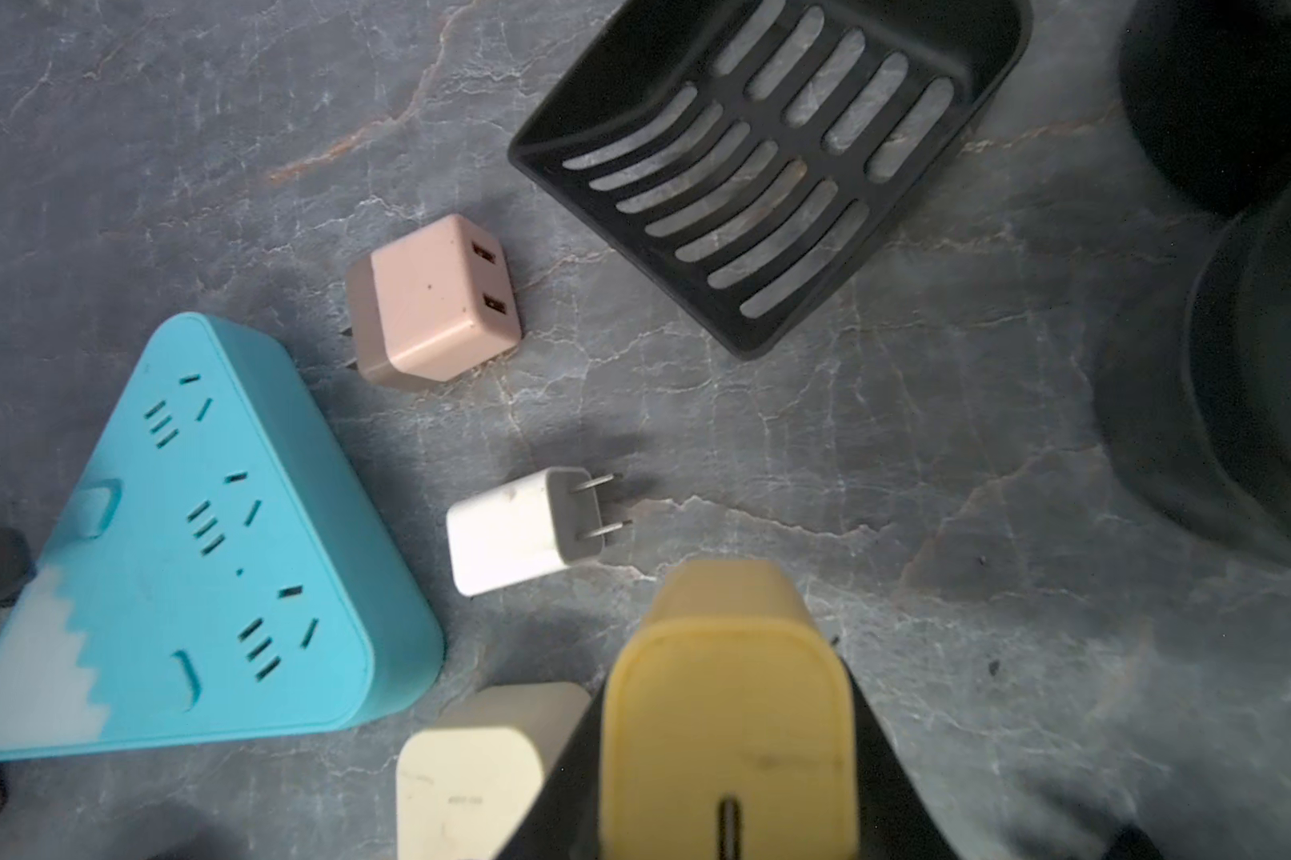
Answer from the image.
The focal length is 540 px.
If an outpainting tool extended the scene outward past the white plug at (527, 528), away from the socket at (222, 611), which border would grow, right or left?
Right
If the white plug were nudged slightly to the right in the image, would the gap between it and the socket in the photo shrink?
No
